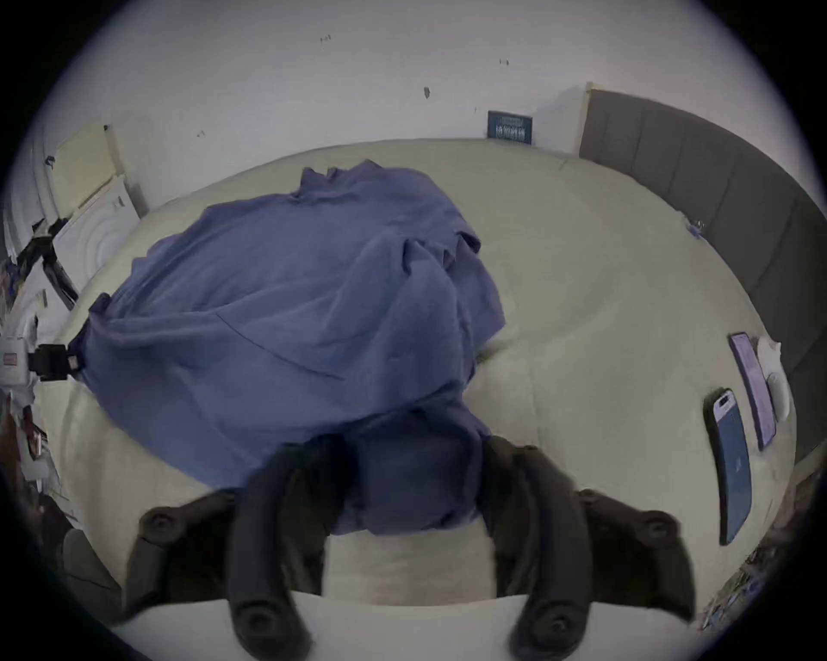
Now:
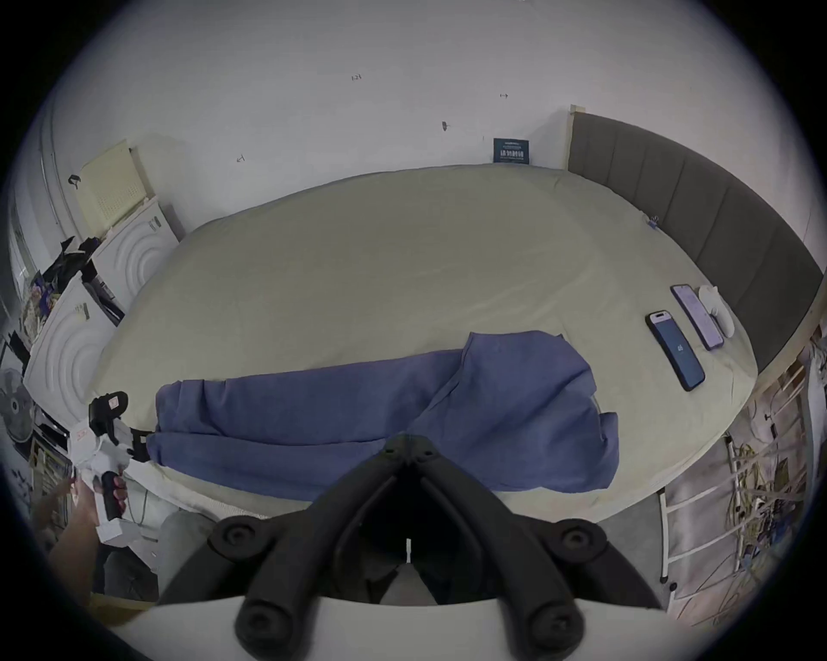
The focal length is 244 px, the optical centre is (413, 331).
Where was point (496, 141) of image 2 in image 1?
[491, 114]
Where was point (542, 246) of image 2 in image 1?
[531, 239]
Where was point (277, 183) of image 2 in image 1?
[236, 159]
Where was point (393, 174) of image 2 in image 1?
[358, 146]
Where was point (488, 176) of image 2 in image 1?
[472, 148]
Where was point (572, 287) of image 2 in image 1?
[583, 333]
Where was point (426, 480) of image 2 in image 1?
on the gripper
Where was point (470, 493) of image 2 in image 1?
on the gripper
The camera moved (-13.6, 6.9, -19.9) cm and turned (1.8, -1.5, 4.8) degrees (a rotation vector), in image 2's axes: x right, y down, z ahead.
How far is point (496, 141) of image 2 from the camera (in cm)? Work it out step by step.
In image 1: (491, 114)
Lens distortion: too large to triangulate
Depth by eye ≈ 84.8 cm
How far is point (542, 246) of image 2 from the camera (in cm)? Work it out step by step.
In image 1: (531, 239)
Lens distortion: too large to triangulate
Depth by eye ≈ 42.2 cm
